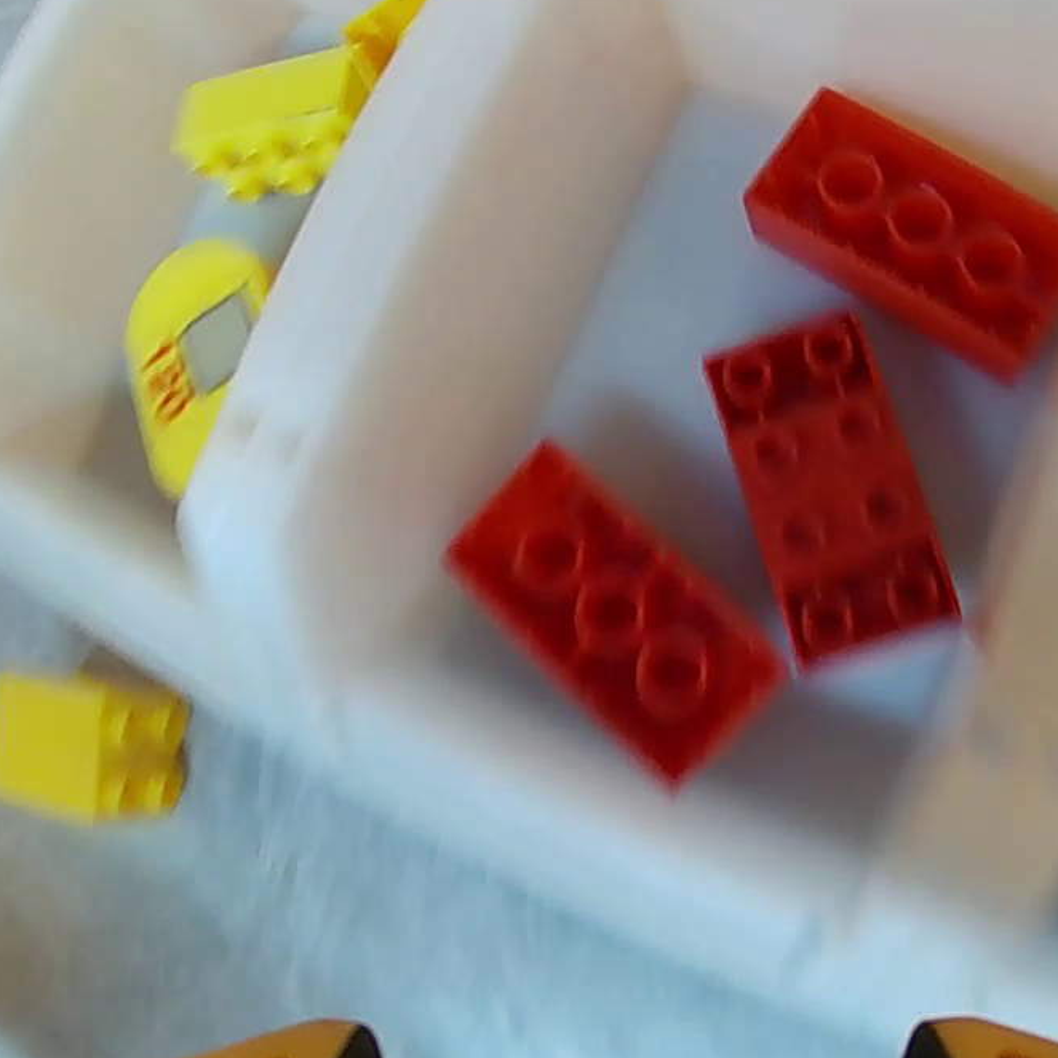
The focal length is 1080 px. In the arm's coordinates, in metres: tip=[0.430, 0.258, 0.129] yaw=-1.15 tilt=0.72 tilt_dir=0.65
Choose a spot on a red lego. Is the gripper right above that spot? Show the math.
Red lego: pixel (884, 213)
Where the gripper would land: (726, 915)
Gap right in the picture ≈ 0.034 m
Gap up in the picture ≈ 0.127 m
Picture right, in the arm's axes = (cos(yaw), sin(yaw)) = (cos(-1.15), sin(-1.15)) = (0.408, -0.913)
Picture up, in the arm's axes = (-sin(yaw), cos(yaw)) = (0.913, 0.408)
Move = gap right × picture right + gap up × picture up = 0.034 × (0.408, -0.913) + 0.127 × (0.913, 0.408) = (0.130, 0.021) m
Goal = tip + move = (0.430, 0.258) + (0.130, 0.021) = (0.560, 0.279) m
Distance to move = √(0.130² + 0.021²) = 0.132 m
Lined up (within 0.02 m)? 0.132 ≥ 0.02, so no
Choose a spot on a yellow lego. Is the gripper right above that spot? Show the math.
Yellow lego: pixel (88, 753)
Where the gripper would land: (726, 915)
Gap right in the picture ≈ -0.143 m
Gap up in the picture ≈ 0.023 m
Picture right, in the arm's axes = (cos(yaw), sin(yaw)) = (cos(-1.15), sin(-1.15)) = (0.408, -0.913)
Picture up, in the arm's axes = (-sin(yaw), cos(yaw)) = (0.913, 0.408)
Move = gap right × picture right + gap up × picture up = -0.143 × (0.408, -0.913) + 0.023 × (0.913, 0.408) = (-0.037, 0.140) m
Goal = tip + move = (0.430, 0.258) + (-0.037, 0.140) = (0.393, 0.398) m
Distance to move = √((-0.037)² + 0.140²) = 0.145 m
Lined up (within 0.02 m)? 0.145 ≥ 0.02, so no
